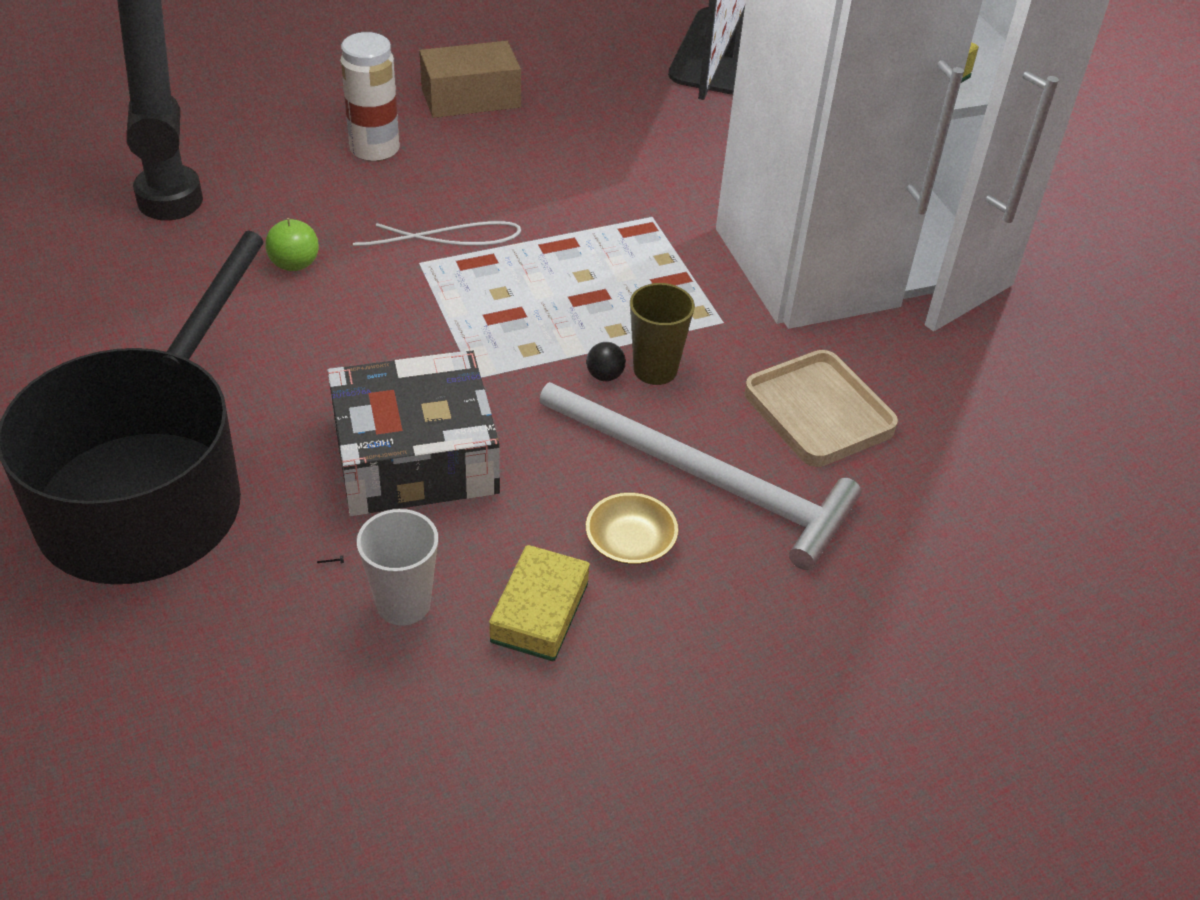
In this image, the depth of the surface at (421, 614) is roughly 4.0 ft.
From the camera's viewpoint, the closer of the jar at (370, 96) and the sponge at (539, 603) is the sponge.
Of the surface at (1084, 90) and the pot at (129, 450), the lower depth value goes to the pot at (129, 450).
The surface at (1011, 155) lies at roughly 4.6 ft from the camera.
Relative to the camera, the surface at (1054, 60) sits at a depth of 4.4 ft.
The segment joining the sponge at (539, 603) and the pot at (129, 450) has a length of 1.5 ft.
